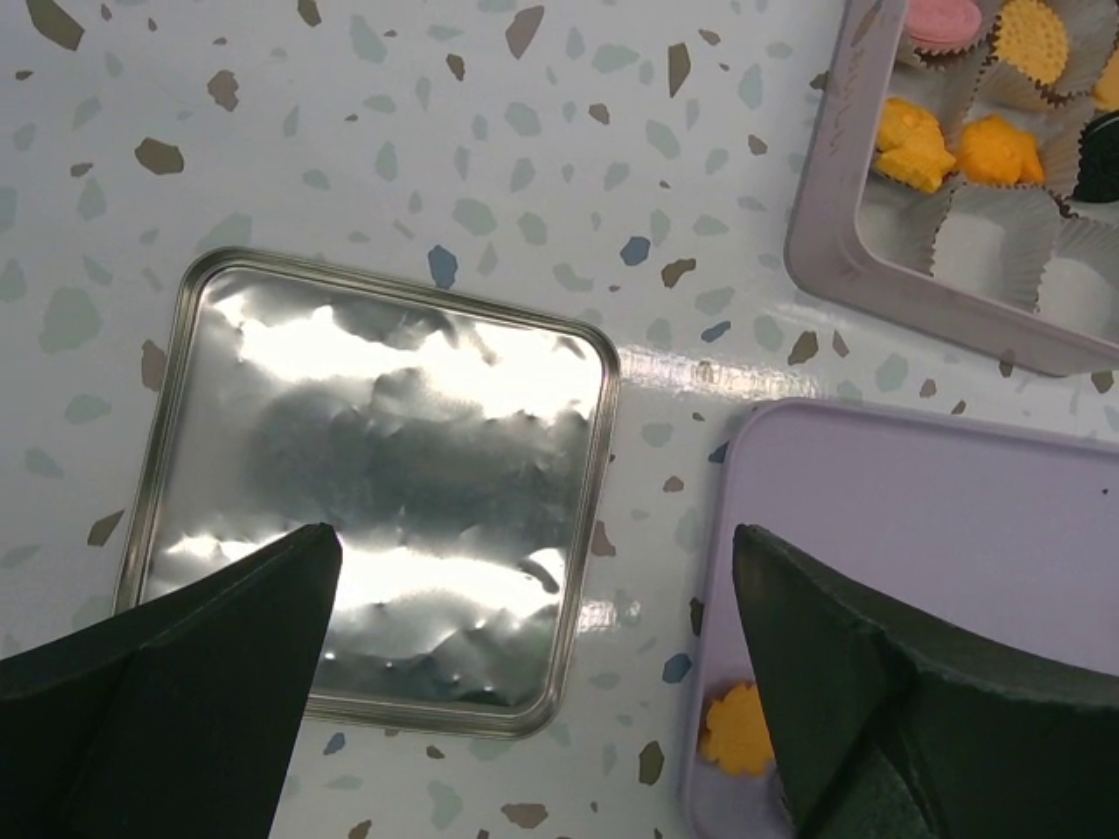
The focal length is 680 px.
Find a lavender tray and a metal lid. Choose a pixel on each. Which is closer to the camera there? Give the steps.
Lavender tray: pixel (945, 526), depth ≈ 34.3 cm
Metal lid: pixel (376, 474), depth ≈ 29.4 cm
Comparison: 29.4 < 34.3
Closer to the camera: metal lid
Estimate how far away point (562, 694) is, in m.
0.307
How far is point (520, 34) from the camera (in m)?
0.308
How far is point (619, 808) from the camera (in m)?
0.313
